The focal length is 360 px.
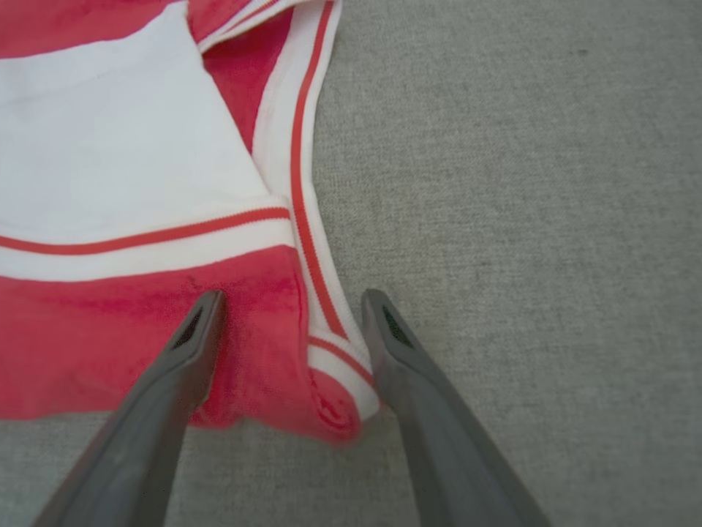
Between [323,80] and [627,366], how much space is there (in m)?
0.134

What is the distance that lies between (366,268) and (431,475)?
2.33 inches

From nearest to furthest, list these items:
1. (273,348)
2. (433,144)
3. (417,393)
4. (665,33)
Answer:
(417,393) < (273,348) < (433,144) < (665,33)

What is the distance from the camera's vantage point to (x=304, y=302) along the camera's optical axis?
0.101 metres

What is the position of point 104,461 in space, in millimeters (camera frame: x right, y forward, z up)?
(-41, 53, -33)

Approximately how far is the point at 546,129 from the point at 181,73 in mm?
131

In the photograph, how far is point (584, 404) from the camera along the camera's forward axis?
0.300ft

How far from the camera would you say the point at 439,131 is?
0.130m

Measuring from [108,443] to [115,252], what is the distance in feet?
0.229

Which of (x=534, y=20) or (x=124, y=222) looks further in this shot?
(x=534, y=20)

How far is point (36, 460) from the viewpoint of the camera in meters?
0.088

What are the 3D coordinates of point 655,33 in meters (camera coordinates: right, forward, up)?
(0.114, 0.148, 0.086)

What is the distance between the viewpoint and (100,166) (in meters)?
0.122

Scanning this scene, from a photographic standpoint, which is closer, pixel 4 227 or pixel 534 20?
pixel 4 227

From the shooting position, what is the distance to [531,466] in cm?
8.6

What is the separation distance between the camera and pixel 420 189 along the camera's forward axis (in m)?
0.120

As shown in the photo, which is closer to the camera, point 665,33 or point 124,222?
point 124,222

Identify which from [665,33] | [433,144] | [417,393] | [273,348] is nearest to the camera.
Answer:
[417,393]

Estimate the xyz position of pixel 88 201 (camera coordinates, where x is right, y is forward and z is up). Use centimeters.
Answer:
(-9.2, 11.6, 2.2)

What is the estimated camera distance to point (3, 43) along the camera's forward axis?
152 mm

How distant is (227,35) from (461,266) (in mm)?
122

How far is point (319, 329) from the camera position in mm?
100
